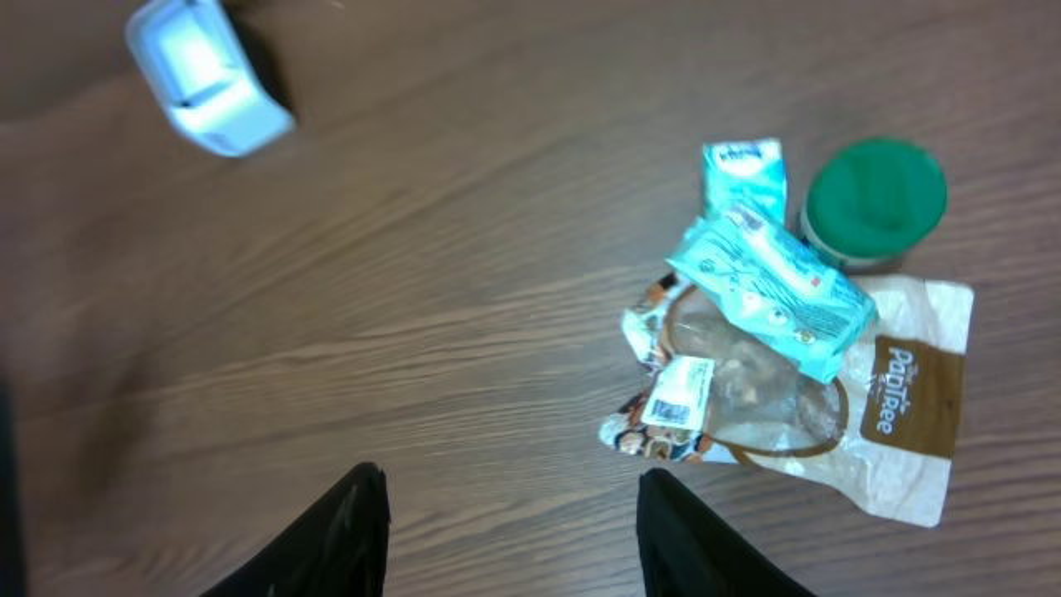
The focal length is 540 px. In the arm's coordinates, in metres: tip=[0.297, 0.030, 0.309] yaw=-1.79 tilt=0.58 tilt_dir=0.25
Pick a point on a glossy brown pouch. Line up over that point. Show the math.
Glossy brown pouch: at (904, 413)
Going straight down, the gripper lands at: (646, 379)
Error right in the picture: about 0.157 m
Error up in the picture: about -0.017 m
Picture right, in the arm's axes = (cos(yaw), sin(yaw)) = (cos(-1.79), sin(-1.79)) = (-0.217, -0.976)
Picture up, in the arm's axes = (-sin(yaw), cos(yaw)) = (0.976, -0.217)
Move = error right * picture right + error up * picture up = 0.157 * (-0.217, -0.976) + (-0.017) * (0.976, -0.217) = (-0.051, -0.150) m
Goal = tip + move = (0.297, 0.030) + (-0.051, -0.150) = (0.246, -0.120) m
Length of the move = sqrt((-0.051)^2 + (-0.150)^2) = 0.158 m
Already lined up (within 0.02 m)? 0.158 >= 0.02, so no
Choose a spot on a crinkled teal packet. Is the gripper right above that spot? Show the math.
Crinkled teal packet: at (771, 272)
Going straight down, the gripper lands at: (646, 379)
Error right in the picture: about 0.079 m
Error up in the picture: about 0.070 m
Picture right, in the arm's axes = (cos(yaw), sin(yaw)) = (cos(-1.79), sin(-1.79)) = (-0.217, -0.976)
Picture up, in the arm's axes = (-sin(yaw), cos(yaw)) = (0.976, -0.217)
Move = error right * picture right + error up * picture up = 0.079 * (-0.217, -0.976) + 0.070 * (0.976, -0.217) = (0.051, -0.092) m
Goal = tip + move = (0.297, 0.030) + (0.051, -0.092) = (0.348, -0.062) m
Length of the move = sqrt(0.051^2 + (-0.092)^2) = 0.105 m
Lined up (within 0.02 m)? 0.105 >= 0.02, so no
